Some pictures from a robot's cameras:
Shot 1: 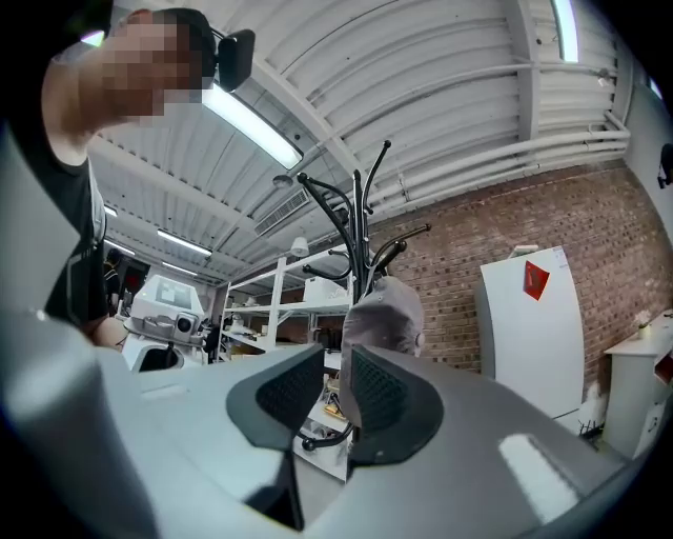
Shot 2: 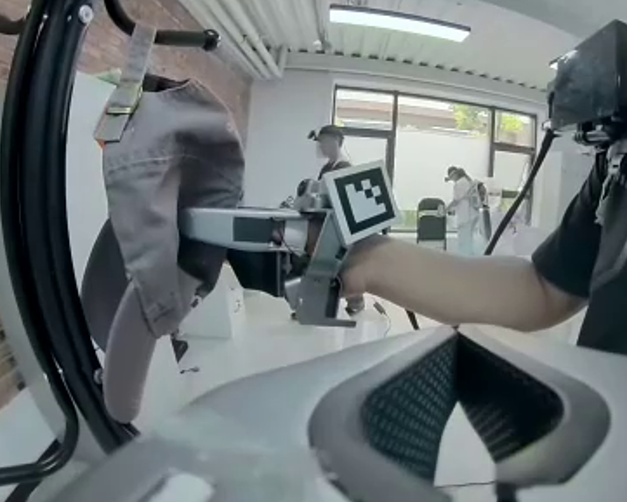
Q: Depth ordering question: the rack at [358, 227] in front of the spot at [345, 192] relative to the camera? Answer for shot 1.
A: yes
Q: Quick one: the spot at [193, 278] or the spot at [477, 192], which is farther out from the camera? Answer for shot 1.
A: spot at [193, 278]
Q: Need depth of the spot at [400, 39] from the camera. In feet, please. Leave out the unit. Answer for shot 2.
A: 7.0
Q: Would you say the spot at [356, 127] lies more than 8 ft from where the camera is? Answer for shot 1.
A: no
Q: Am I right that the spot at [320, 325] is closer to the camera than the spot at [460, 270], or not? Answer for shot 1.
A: no
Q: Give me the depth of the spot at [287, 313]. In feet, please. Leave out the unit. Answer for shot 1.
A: 5.5
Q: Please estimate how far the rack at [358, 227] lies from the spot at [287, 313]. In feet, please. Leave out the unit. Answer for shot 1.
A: 5.0
